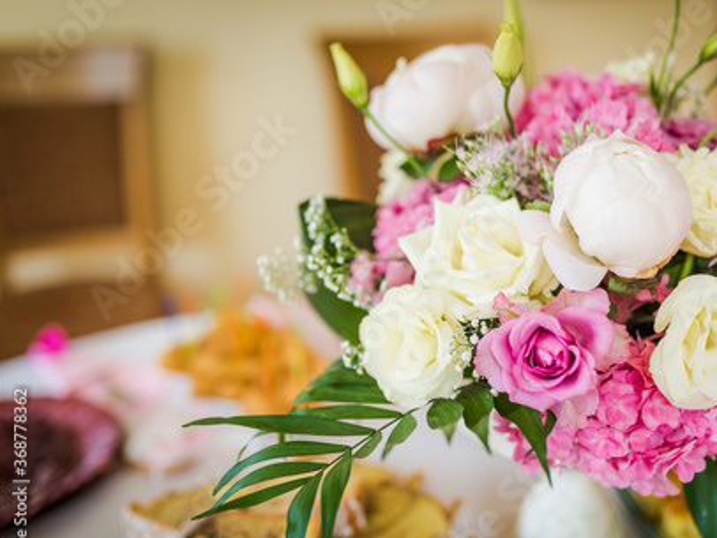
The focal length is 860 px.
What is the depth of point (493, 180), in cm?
41.5
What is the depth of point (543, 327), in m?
0.373
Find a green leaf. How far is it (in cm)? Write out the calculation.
Pixel: (290, 424)
Opposite edges: (186, 424), (371, 431)
Span in pixels = sqrt((371 - 186)**2 + (431 - 424)**2) = 185 px
Physical span ~ 9.1 cm
Distance = focal length * physical span / span in pixels = 860 * 9.1 / 185 = 42.3 cm
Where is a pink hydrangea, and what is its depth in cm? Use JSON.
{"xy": [641, 431], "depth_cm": 39.2}
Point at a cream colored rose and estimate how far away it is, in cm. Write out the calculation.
Pixel: (479, 256)
Opposite edges: (407, 235), (557, 284)
Span in pixels = sqrt((557 - 407)**2 + (284 - 235)**2) = 158 px
Physical span ~ 7.3 cm
Distance = focal length * physical span / span in pixels = 860 * 7.3 / 158 = 39.7 cm
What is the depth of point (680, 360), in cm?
37.1
